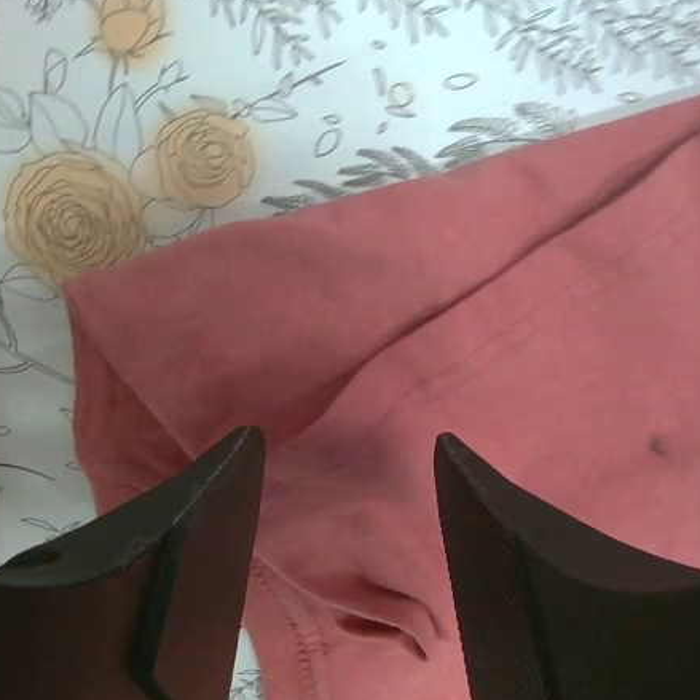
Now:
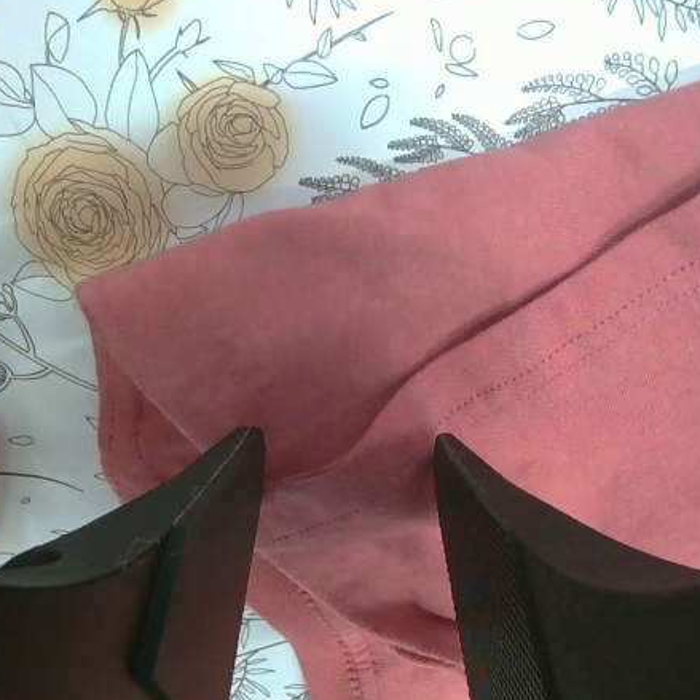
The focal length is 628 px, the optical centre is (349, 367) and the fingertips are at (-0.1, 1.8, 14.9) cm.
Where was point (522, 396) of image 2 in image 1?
[453, 386]
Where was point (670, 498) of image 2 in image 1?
[582, 478]
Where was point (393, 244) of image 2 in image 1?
[342, 252]
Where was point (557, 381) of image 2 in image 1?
[482, 373]
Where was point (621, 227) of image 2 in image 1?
[531, 241]
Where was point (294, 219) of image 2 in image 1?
[258, 228]
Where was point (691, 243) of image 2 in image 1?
[588, 255]
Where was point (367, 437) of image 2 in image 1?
[320, 422]
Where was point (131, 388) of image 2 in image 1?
[107, 377]
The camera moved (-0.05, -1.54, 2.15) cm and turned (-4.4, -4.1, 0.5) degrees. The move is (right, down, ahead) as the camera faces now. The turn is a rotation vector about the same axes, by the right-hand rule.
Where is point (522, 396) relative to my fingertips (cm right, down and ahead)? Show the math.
Same point in image 1: (453, 386)
Lens distortion: small
Corrected for the turn = (453, 386) rotated by (4.4, 4.1, -0.5) degrees = (500, 337)
Parallax in y = 337 - 396 = -59 px
Pixels from centre = 337 - 367 = -30 px
Depth = (focal length × move down - pixels from centre × move ahead) / parallax = (628 × (-1.54) - (-30) × 2.15) / (-59) = (-967.12 - (-64.5)) / (-59) = -902.62 / (-59) = 15.3 cm
Right of the camera = (x - centre x) × depth / focal length = (522 - 349) × 15.3 / 628 = 4.2 cm
Down from the camera = (y - centre y) × depth / focal length = (396 - 367) × 15.3 / 628 = 0.7 cm
From the fingertips = (right, down, depth) - fingertips = (4.2, 0.7, 15.3) - (-0.1, 1.8, 14.9) = (4.3, -1.1, 0.4) cm
Would closing now pinch that exact spot? maybe
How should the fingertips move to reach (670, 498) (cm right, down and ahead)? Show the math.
Same point in image 1: (582, 478)
Lens distortion: small
Corrected for the turn = (582, 478) rotated by (4.4, 4.1, -0.5) degrees = (633, 429)
Parallax in y = 429 - 498 = -69 px
Pixels from centre = 429 - 367 = 62 px
Depth = (focal length × move down - pixels from centre × move ahead) / parallax = (628 × (-1.54) - 62 × 2.15) / (-69) = (-967.12 - 133.3) / (-69) = -1100.42 / (-69) = 15.9 cm
Right of the camera = (x - centre x) × depth / focal length = (670 - 349) × 15.9 / 628 = 8.1 cm
Down from the camera = (y - centre y) × depth / focal length = (498 - 367) × 15.9 / 628 = 3.3 cm
From the fingertips = (right, down, depth) - fingertips = (8.1, 3.3, 15.9) - (-0.1, 1.8, 14.9) = (8.2, 1.5, 1.0) cm
Would closing now pinch that exact spot? no
